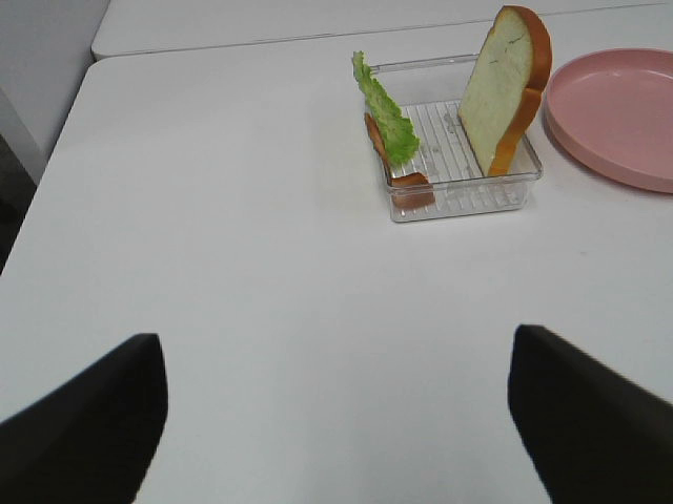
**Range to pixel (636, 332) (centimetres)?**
39.0 cm

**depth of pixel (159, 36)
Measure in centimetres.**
71.7 cm

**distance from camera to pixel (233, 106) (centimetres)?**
60.3 cm

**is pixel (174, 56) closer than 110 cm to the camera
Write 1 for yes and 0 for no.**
1

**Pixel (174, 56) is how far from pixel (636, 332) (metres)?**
0.603 m

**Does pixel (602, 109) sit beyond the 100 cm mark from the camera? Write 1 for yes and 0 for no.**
0

